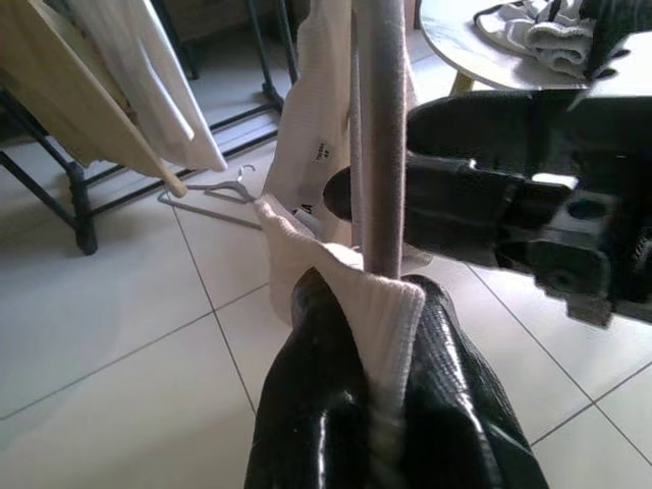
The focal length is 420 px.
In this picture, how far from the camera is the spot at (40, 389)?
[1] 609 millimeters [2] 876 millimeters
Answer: [2] 876 millimeters
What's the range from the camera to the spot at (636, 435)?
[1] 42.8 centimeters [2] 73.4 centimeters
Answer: [2] 73.4 centimeters
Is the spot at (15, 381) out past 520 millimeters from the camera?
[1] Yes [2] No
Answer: [1] Yes
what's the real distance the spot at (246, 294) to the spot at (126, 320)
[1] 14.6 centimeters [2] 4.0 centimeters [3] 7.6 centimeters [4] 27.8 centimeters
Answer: [4] 27.8 centimeters
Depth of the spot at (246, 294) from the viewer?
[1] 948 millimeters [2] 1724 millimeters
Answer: [1] 948 millimeters
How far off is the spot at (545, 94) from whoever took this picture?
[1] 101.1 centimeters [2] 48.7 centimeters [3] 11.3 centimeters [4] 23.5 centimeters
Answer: [3] 11.3 centimeters
